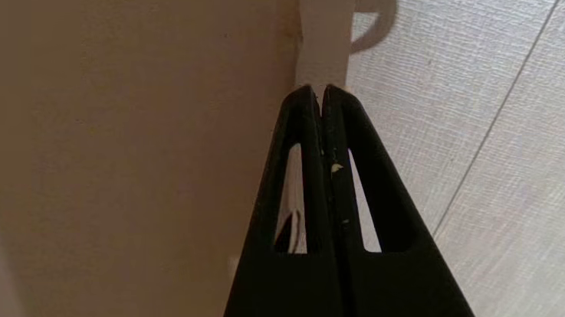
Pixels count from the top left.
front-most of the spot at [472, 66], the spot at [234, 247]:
spot at [472, 66]
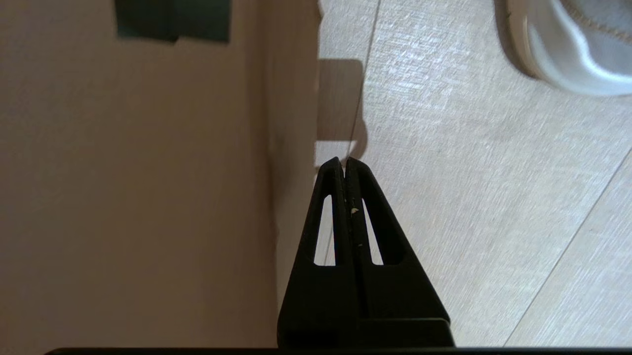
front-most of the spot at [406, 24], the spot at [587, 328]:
spot at [406, 24]
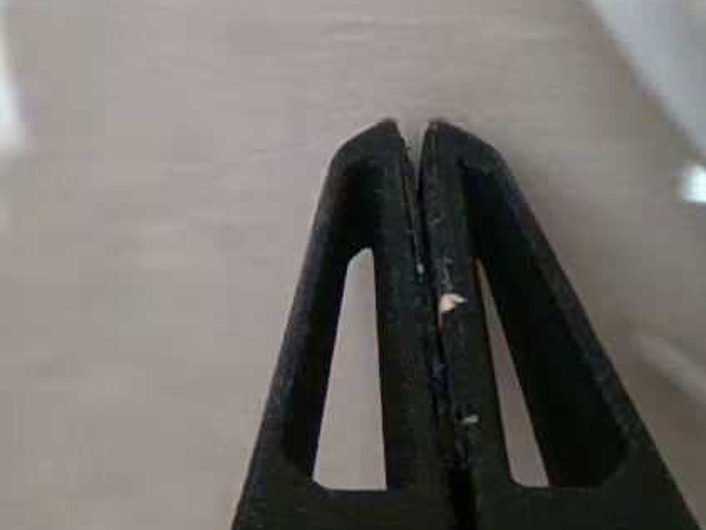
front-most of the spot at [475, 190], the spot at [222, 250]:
spot at [475, 190]
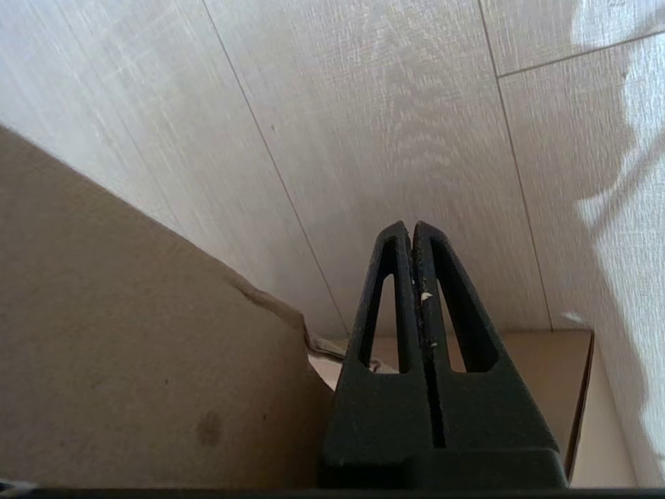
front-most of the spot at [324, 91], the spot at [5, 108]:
spot at [324, 91]
